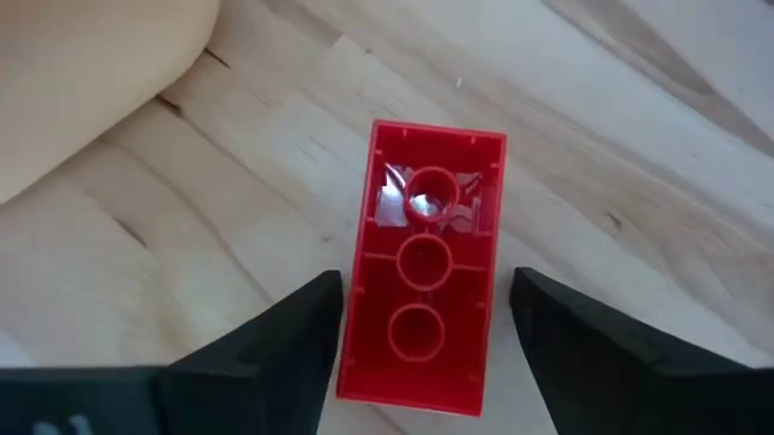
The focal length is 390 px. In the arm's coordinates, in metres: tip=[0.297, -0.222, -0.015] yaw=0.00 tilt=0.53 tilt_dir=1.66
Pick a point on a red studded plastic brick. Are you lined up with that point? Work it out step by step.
Red studded plastic brick: at (423, 273)
Spot straight below the gripper: (430, 287)
Offset right in the picture ~ -0.002 m
Offset up in the picture ~ 0.003 m
Picture right, in the arm's axes = (cos(yaw), sin(yaw)) = (cos(0.00), sin(0.00)) = (1.000, 0.000)
Picture up, in the arm's axes = (-sin(yaw), cos(yaw)) = (0.000, 1.000)
Move = offset right * picture right + offset up * picture up = -0.002 * (1.000, 0.000) + 0.003 * (0.000, 1.000) = (-0.002, 0.003) m
Target = tip + move = (0.297, -0.222) + (-0.002, 0.003) = (0.295, -0.219) m
Length of the move = sqrt((-0.002)**2 + 0.003**2) = 0.004 m
Lined up (within 0.02 m)? 0.004 < 0.02, so yes
